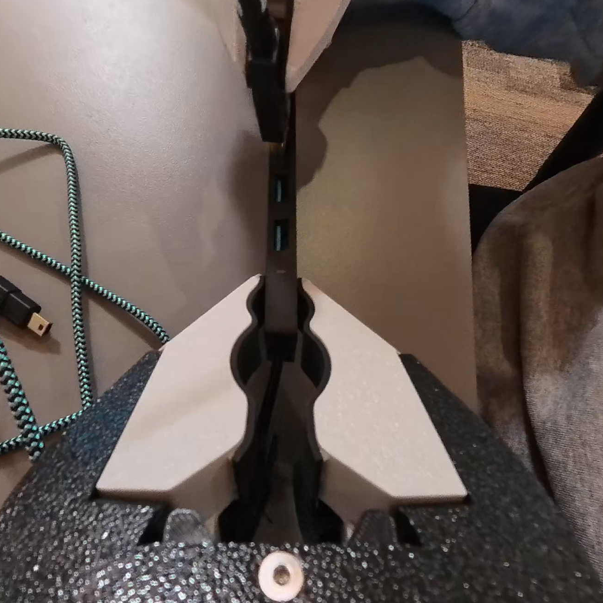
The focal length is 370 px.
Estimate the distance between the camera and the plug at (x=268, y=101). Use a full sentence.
The plug at (x=268, y=101) lies at roughly 4.5 inches from the camera.
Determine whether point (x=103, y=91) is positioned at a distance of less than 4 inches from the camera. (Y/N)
N
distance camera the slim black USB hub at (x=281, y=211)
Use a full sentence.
The depth of the slim black USB hub at (x=281, y=211) is 5.2 inches.
